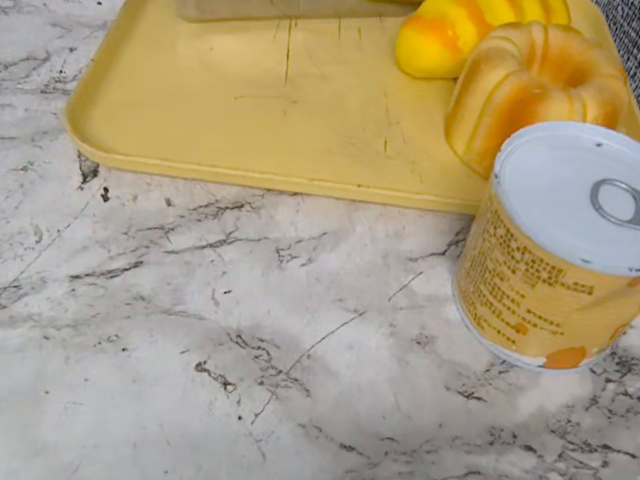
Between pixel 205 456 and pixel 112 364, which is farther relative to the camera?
pixel 112 364

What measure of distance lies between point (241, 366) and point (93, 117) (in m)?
0.16

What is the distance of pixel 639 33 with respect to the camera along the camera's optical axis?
1.357 feet

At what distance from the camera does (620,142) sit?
233 mm

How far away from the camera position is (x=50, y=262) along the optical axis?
253 millimetres

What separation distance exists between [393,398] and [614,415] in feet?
0.30

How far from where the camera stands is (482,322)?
23.2 centimetres

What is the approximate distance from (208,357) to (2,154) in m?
0.16

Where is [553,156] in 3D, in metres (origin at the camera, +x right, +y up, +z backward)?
(0.092, 0.030, -0.225)

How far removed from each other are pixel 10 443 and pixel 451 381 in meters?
0.17

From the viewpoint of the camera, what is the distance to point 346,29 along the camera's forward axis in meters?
0.39

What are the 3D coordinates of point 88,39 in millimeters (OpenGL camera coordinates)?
(-139, 110, -370)

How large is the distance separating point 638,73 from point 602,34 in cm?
4.1

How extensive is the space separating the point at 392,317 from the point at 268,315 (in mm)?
54

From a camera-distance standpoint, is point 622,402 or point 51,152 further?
point 51,152

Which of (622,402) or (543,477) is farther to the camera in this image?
(622,402)

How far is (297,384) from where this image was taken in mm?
218

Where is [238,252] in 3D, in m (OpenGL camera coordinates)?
(-0.037, -0.007, -0.263)

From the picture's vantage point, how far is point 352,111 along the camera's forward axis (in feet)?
1.10

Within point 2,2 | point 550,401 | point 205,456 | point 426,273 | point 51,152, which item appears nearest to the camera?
point 205,456

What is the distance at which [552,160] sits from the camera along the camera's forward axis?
223 millimetres

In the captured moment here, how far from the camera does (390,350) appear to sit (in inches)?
9.13

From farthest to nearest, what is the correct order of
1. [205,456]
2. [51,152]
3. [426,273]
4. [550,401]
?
1. [51,152]
2. [426,273]
3. [550,401]
4. [205,456]
